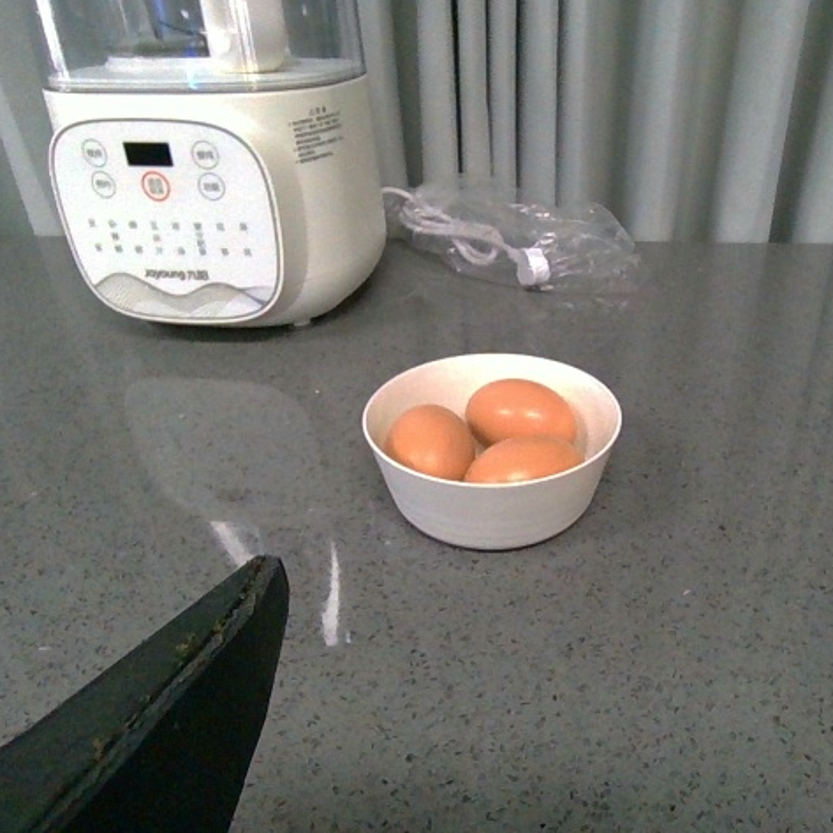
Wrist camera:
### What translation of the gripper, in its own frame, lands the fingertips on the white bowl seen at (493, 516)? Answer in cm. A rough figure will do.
1 centimeter to the left, 11 centimeters down, 16 centimeters forward.

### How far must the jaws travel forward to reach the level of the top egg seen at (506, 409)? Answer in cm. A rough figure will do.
About 23 centimeters.

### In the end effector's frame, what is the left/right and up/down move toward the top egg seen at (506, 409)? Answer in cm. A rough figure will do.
The alignment correction needed for the top egg seen at (506, 409) in the gripper's frame is 1 centimeter left and 10 centimeters down.

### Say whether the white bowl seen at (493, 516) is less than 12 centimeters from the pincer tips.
No.

